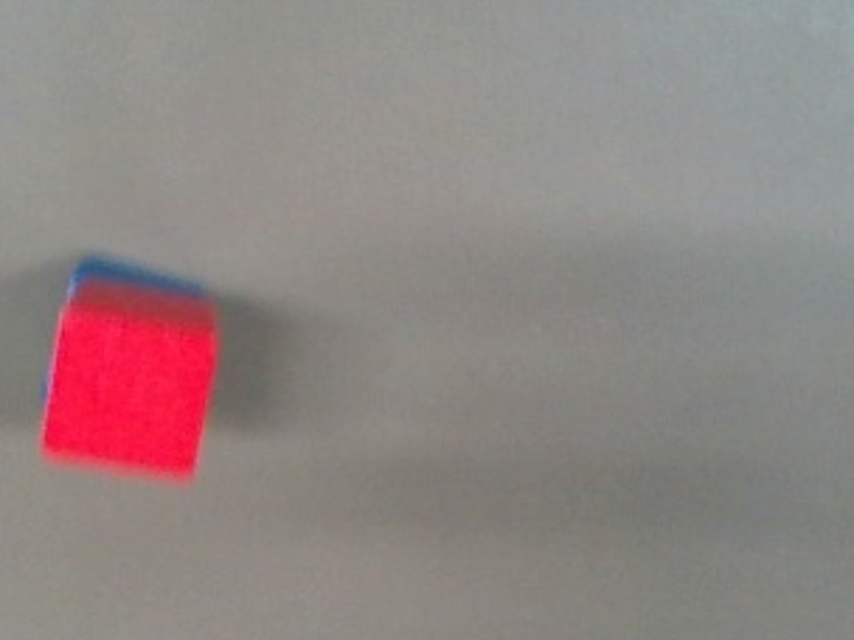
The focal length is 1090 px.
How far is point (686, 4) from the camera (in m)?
0.415
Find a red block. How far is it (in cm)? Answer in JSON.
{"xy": [136, 380], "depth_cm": 35.1}
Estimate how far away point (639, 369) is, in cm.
45.6
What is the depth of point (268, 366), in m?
0.442
